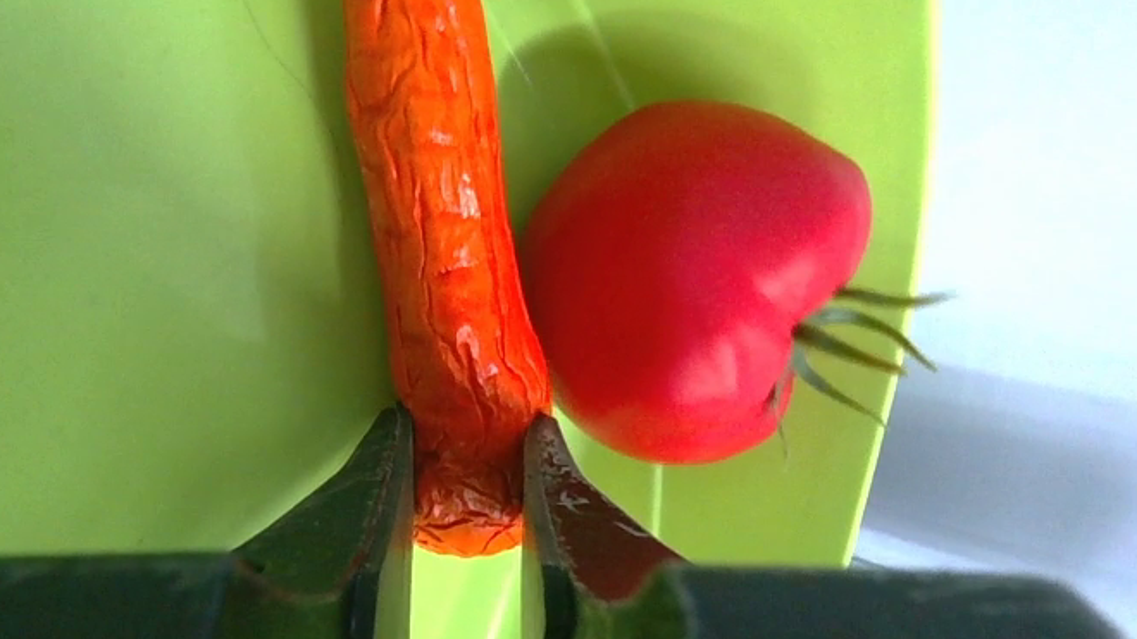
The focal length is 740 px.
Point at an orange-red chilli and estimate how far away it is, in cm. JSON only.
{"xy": [471, 376], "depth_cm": 12.6}
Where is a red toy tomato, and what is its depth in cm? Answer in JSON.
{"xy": [695, 243], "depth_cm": 13.3}
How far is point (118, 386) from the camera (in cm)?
10.7
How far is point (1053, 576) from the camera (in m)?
0.034
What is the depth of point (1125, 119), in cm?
19.5
